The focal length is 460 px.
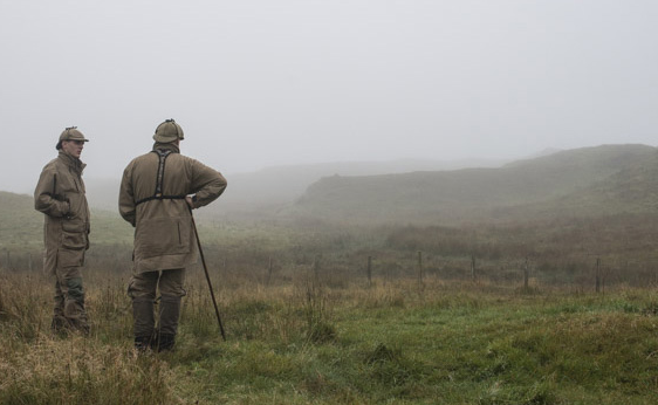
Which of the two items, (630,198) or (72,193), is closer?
(72,193)

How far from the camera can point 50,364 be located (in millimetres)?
3635

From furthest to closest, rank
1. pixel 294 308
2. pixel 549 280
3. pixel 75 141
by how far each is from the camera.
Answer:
pixel 549 280
pixel 294 308
pixel 75 141

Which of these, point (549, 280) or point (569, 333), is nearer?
point (569, 333)

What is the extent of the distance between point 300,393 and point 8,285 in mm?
5474

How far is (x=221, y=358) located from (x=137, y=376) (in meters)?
1.95

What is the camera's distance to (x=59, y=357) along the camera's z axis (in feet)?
12.3

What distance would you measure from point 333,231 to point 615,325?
27.3 m

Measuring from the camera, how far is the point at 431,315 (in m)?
8.56

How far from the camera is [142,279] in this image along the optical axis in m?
5.19

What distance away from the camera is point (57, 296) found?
5.96 m

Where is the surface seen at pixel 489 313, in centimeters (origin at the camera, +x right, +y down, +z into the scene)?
(294, 202, 837)

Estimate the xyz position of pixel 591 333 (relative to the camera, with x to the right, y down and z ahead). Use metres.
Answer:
(3.11, 1.55, 5.42)

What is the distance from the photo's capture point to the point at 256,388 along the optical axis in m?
4.58

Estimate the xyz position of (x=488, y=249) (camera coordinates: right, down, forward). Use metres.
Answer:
(7.43, 2.21, 21.34)

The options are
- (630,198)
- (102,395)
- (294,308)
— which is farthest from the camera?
(630,198)

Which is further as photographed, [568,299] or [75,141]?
[568,299]

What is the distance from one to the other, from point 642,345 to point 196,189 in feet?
17.6

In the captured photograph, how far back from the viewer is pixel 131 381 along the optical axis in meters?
3.40

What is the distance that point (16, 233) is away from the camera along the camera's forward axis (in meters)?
26.3

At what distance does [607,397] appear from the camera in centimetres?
426

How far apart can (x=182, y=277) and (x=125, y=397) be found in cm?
218

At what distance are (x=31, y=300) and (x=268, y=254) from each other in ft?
48.8
